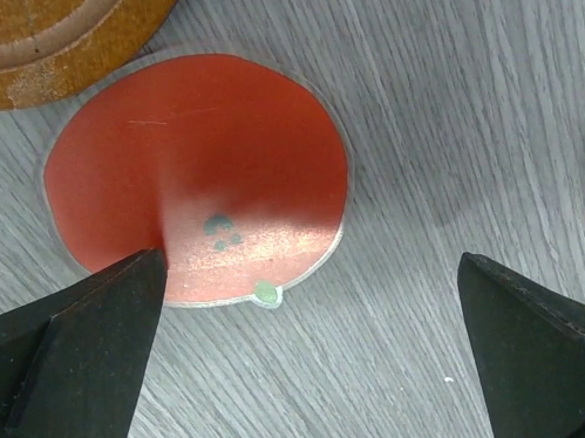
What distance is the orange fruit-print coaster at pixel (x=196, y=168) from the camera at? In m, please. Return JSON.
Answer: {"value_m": 0.142}
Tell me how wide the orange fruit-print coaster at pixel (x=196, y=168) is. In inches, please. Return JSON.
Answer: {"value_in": 3.3}
